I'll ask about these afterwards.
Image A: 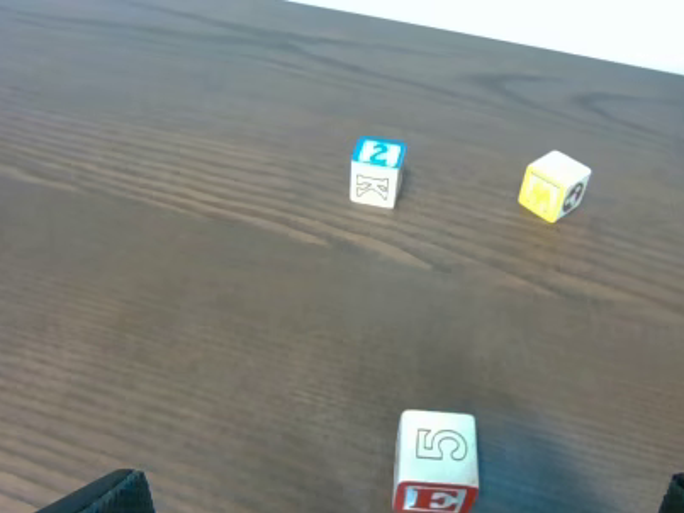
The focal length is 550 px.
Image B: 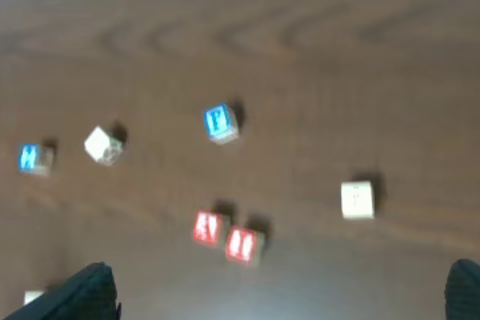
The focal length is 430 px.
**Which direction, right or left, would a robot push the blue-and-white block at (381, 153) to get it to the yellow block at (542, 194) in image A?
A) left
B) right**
B) right

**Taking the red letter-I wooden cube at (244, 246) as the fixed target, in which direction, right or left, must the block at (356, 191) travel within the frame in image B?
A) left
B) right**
A) left

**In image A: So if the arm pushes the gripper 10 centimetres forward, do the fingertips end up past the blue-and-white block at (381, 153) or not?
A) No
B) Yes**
A) No

